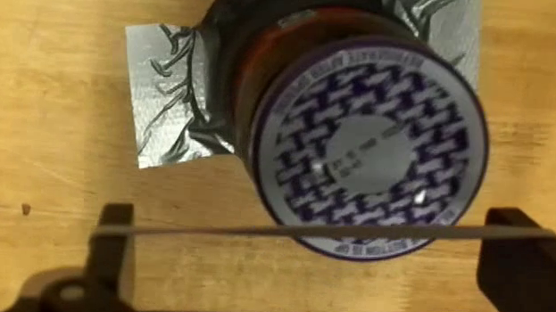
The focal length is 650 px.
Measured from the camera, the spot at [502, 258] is 6.3 in away.
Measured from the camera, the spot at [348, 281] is 14.0 in away.
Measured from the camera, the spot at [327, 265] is 13.8 in away.
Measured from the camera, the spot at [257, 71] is 8.4 in away.
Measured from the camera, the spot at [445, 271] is 14.1 in away.
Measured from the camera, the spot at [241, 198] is 13.2 in away.
